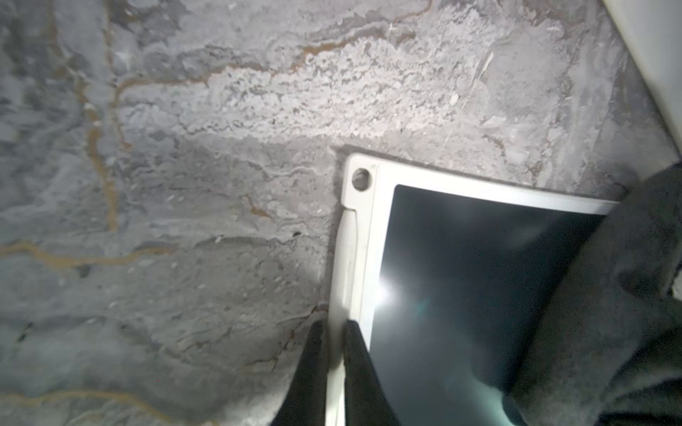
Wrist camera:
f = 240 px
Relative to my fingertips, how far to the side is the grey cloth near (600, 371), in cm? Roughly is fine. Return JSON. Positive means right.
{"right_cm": 13}
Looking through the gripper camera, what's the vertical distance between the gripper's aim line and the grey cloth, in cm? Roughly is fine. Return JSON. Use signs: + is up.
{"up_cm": -4}
